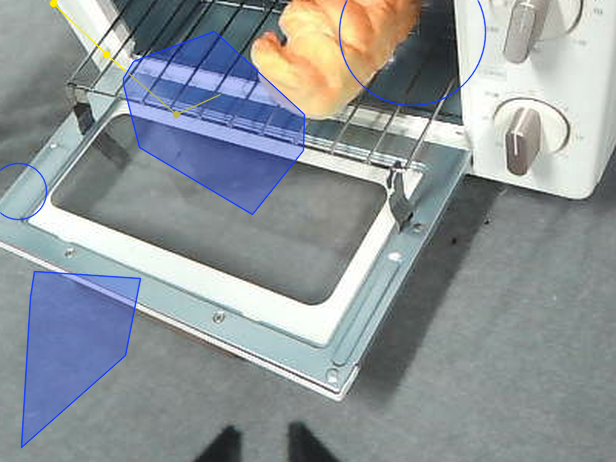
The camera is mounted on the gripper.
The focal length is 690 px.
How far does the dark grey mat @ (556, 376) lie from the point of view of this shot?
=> 14.2 inches
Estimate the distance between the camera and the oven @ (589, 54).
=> 12.0 inches
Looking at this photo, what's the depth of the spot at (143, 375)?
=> 16.5 inches
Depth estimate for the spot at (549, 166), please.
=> 14.7 inches
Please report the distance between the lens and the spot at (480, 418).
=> 14.1 inches
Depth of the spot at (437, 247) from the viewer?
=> 16.6 inches
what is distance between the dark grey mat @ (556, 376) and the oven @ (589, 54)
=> 6.3 inches
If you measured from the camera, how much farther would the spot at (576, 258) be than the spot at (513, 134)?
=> 2.2 inches
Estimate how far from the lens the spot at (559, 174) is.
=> 14.8 inches
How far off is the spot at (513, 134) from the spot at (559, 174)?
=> 2.1 inches
